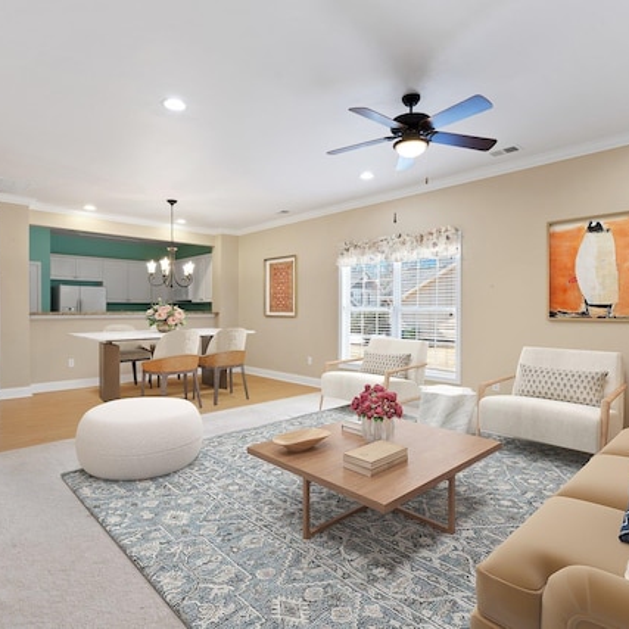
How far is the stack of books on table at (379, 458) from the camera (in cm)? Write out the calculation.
Endpoints: (346, 468), (404, 447)
Real size ≈ 31.6 cm
Apparent size = √((404 - 346)² + (468 - 447)²) = 62 px
Focal length ≈ 430 px
Distance from the camera = focal length × real size / apparent size = 430 × 31.6 / 62 = 219.2 cm
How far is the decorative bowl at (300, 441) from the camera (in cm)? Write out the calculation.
Endpoints: (273, 443), (329, 431)
Real size ≈ 32.3 cm
Apparent size = √((329 - 273)² + (443 - 431)²) = 57 px
Distance from the camera = focal length × real size / apparent size = 430 × 32.3 / 57 = 243.7 cm
